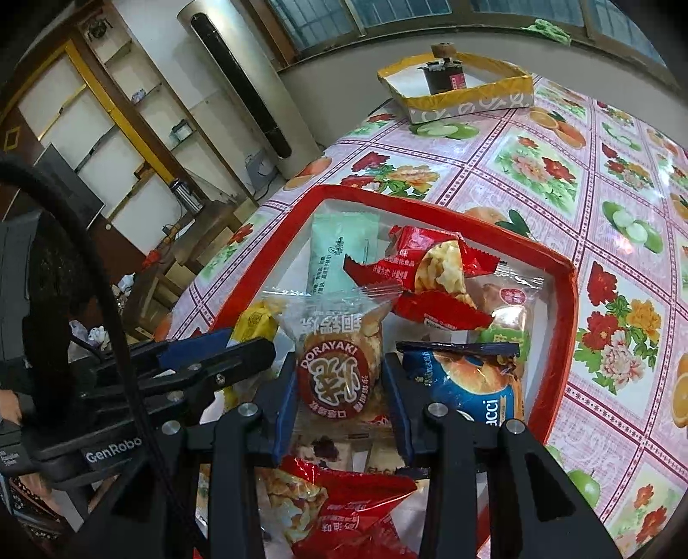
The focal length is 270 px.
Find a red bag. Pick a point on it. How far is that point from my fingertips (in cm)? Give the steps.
Where the fingertips would meet: at (343, 363), depth ≈ 12.9 cm
Red bag: at (431, 262), depth ≈ 11.3 cm
Ahead = object depth - fingertip depth = 11.3 - 12.9 = -1.6 cm
Right of the fingertips ≈ 3.9 cm
Down from the fingertips ≈ -4.9 cm
Straight-line distance = √(ahead² + right² + down²) = √((-1.6)² + 3.9² + (-4.9)²) = 6.5 cm
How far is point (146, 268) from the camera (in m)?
1.365
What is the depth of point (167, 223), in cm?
158.4
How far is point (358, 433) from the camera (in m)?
0.110
